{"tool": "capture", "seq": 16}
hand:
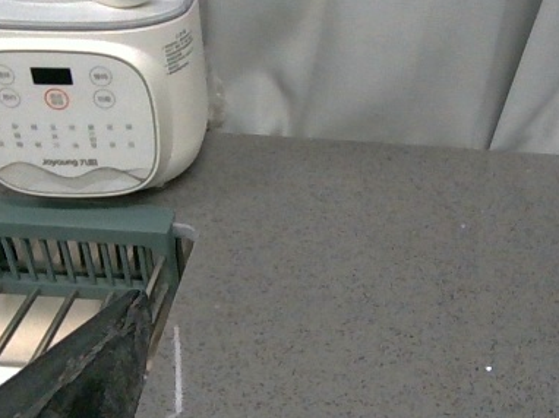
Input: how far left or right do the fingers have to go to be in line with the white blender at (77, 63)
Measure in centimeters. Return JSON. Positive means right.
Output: {"right_cm": -20.6}
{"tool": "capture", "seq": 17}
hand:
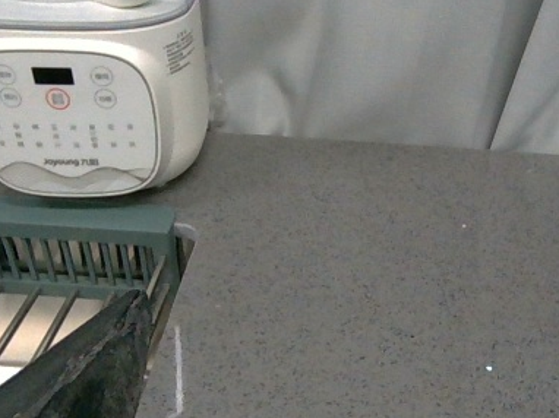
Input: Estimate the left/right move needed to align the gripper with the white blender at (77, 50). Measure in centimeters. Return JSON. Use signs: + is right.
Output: {"right_cm": -20.4}
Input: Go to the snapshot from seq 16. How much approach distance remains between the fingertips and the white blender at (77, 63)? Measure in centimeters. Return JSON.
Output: {"result_cm": 36.2}
